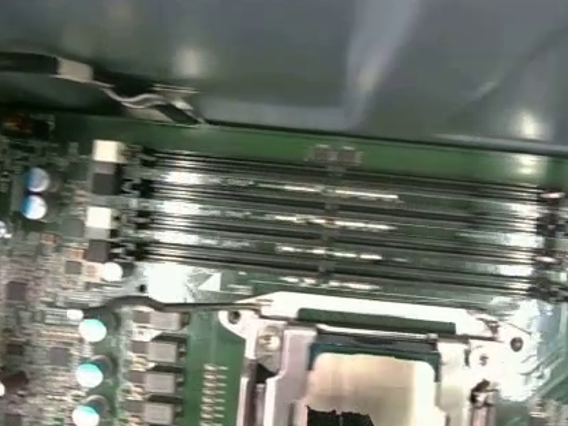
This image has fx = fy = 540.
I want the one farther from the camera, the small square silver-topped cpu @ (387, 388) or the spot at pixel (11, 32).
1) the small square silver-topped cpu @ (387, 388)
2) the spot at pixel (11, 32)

1

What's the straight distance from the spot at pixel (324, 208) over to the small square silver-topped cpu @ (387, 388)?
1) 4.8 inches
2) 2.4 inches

2

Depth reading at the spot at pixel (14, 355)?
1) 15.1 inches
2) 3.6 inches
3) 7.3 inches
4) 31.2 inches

3

